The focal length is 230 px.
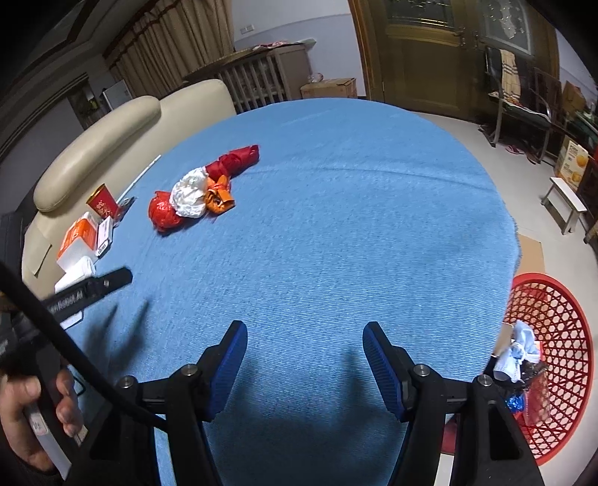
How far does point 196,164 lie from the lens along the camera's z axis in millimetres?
426

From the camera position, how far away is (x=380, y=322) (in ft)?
0.517

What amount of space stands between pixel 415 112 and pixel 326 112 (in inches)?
83.91

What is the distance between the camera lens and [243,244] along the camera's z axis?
0.777ft

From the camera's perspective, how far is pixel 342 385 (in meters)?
0.137

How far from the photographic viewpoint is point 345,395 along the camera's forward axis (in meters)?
0.133

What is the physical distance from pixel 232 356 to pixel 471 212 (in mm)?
255

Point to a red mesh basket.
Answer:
(561, 336)

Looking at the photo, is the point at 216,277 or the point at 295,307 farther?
the point at 216,277

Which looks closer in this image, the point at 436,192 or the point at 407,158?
the point at 436,192

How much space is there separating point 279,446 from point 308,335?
3.45 inches

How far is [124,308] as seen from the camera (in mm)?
226

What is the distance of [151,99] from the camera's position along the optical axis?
1.593ft

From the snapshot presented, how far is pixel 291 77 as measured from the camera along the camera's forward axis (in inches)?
61.43

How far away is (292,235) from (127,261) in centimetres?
26.8

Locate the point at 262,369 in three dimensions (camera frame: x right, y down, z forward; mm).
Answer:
(-29, 79, 155)

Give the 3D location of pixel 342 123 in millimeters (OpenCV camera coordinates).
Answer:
(80, -273, 386)
